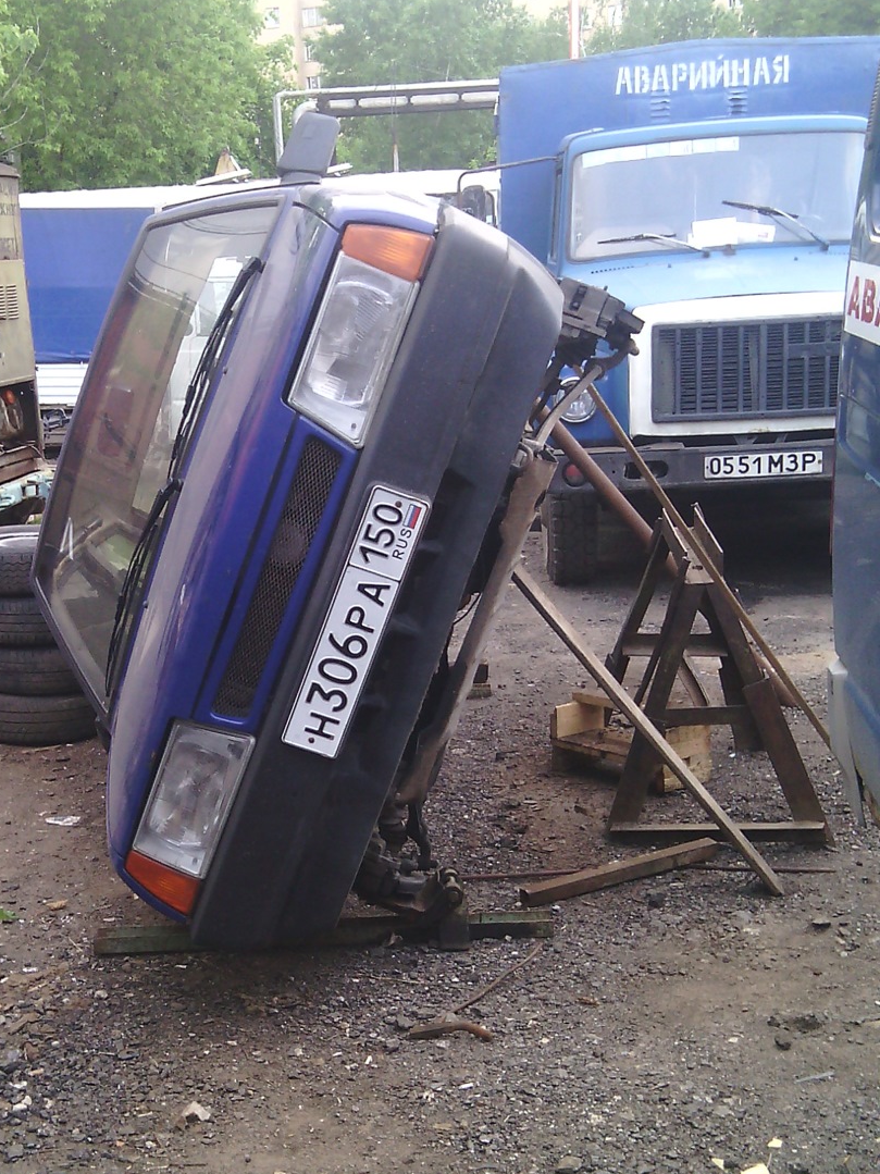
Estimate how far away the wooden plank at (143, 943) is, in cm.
422.3
